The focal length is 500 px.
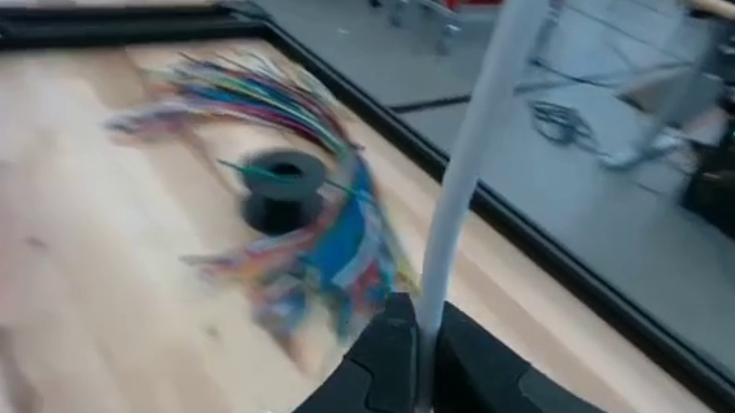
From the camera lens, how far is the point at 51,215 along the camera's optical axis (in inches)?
13.35

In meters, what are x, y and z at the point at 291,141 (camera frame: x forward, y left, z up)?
(0.476, 0.071, 0.061)

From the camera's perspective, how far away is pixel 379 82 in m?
2.467

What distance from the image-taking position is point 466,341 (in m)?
0.081

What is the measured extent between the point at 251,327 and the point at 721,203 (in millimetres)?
2331

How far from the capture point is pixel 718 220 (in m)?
2.063

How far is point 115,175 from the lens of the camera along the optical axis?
1.262 ft

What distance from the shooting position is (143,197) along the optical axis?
37.3cm

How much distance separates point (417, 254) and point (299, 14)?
2854 millimetres

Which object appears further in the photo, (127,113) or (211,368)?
(127,113)

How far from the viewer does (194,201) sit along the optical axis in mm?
381

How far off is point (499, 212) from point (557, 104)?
2559 millimetres

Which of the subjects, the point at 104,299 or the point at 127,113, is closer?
the point at 104,299

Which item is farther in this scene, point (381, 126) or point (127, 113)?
point (381, 126)

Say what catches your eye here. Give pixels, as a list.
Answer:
- white cord (486, 122)

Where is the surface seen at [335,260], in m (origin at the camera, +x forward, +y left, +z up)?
(0.342, 0.022, -0.037)

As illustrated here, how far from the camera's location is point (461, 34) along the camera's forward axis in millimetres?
3303

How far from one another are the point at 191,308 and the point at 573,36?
13.646 ft
